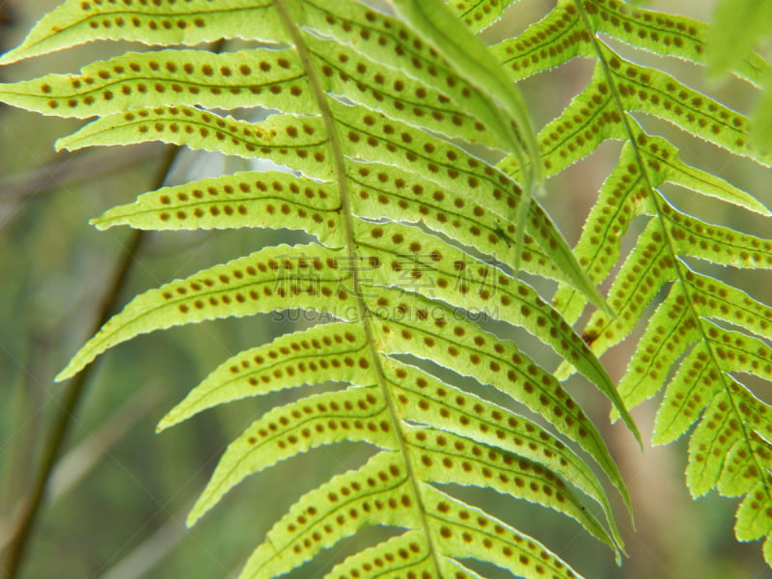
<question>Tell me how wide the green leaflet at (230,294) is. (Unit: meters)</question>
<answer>0.010 metres</answer>
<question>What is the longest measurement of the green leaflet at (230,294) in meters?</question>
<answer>0.058 metres</answer>
